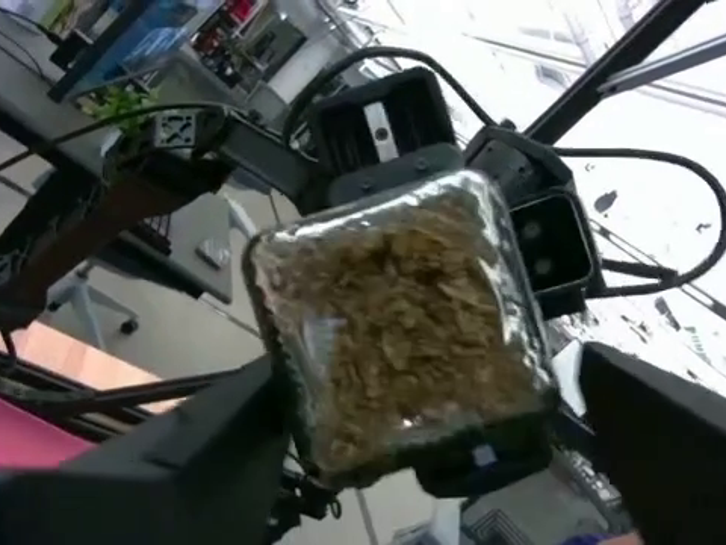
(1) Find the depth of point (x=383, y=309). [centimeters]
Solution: Approximately 7.7 centimetres
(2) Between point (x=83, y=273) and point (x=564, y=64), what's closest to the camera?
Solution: Point (x=83, y=273)
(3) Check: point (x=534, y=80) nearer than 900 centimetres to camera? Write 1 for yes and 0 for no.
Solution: 1
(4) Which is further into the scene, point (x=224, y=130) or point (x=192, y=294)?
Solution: Point (x=192, y=294)
